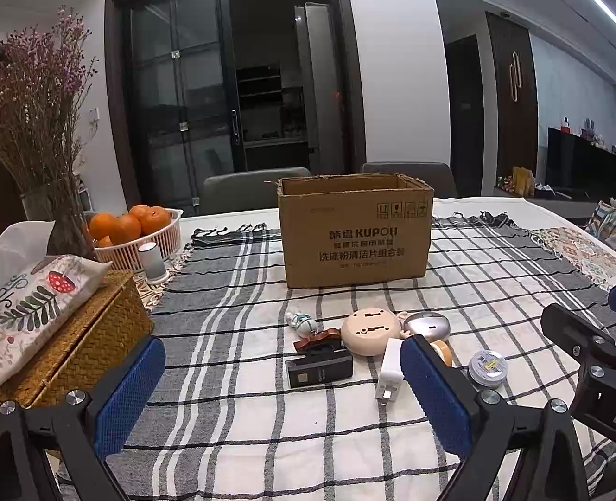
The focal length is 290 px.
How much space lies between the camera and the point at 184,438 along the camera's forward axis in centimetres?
21.2

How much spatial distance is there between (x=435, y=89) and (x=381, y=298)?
5.376 feet

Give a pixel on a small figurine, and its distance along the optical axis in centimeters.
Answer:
[302, 322], 34.2 centimeters

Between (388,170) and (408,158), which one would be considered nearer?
(388,170)

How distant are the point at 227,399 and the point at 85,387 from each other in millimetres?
156

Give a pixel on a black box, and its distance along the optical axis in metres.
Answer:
[319, 370], 0.274 metres

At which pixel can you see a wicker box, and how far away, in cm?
(68,354), 19.1 cm

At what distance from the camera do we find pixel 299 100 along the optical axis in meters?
3.28

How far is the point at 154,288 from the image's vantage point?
0.47 m

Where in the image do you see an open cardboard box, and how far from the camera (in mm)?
[355, 231], 405 mm

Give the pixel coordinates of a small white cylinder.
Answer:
[151, 261]

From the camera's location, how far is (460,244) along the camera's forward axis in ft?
1.85

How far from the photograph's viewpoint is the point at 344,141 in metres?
1.75

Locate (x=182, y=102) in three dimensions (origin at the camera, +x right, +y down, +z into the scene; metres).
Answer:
(-0.757, -0.930, 1.480)

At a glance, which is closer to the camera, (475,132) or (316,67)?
(316,67)

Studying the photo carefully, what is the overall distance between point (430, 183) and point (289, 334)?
0.81 metres

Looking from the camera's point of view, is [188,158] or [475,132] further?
[475,132]

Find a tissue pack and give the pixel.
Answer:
[26, 307]

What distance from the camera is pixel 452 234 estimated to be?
0.61 m

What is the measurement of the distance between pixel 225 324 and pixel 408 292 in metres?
0.28

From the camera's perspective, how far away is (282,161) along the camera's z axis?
11.298ft

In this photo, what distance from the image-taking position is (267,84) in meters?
3.18

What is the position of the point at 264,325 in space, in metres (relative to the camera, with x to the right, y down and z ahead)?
(-0.057, 0.102, 0.373)
